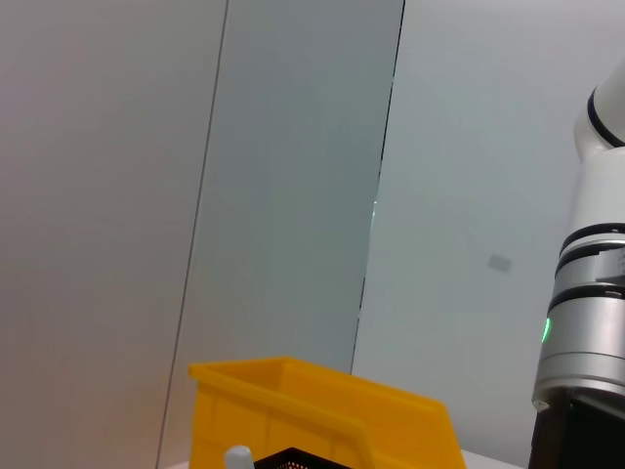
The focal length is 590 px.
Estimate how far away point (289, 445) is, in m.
0.462
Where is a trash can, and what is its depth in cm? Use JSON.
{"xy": [322, 411], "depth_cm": 44.4}
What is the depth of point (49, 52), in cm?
44.8
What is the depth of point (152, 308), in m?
0.563
